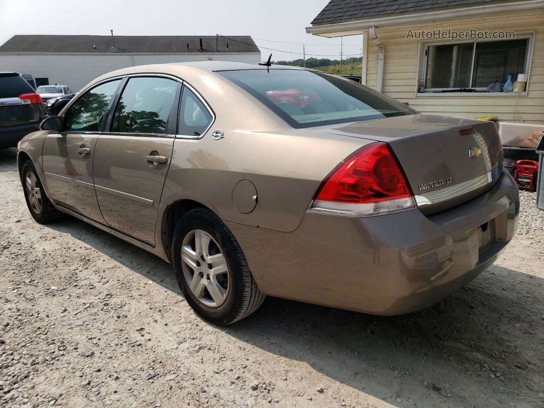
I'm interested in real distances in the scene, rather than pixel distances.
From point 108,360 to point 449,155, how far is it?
218 centimetres

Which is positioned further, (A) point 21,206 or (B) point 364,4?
(B) point 364,4

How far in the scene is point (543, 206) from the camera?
5.03m

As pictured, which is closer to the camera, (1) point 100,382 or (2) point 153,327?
(1) point 100,382

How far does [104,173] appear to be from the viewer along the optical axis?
3338 mm

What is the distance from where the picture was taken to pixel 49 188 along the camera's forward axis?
4.32 meters

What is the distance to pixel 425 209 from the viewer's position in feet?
6.50

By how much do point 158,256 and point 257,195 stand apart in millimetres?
1267

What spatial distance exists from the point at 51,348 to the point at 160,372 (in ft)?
2.47

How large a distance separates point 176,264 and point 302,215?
3.91 feet

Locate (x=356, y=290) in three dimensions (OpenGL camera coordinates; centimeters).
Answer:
(40, -41, -201)

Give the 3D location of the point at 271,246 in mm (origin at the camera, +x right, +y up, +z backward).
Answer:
(-1, -220, -2205)

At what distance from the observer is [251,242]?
2.29 m

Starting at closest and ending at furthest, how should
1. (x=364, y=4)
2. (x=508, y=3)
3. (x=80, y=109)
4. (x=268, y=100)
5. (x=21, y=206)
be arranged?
(x=268, y=100) → (x=80, y=109) → (x=21, y=206) → (x=508, y=3) → (x=364, y=4)

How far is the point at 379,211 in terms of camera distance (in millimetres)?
1900

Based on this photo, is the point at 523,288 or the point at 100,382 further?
the point at 523,288

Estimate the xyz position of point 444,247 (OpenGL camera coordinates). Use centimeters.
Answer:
(80, -20, -197)

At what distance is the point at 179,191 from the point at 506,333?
7.18ft

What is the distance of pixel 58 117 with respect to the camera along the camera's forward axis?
3951 millimetres

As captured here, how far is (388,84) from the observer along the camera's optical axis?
374 inches

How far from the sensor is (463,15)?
778cm

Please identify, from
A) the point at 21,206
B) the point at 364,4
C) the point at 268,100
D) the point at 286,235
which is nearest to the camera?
the point at 286,235

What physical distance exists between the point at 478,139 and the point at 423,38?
7382 mm
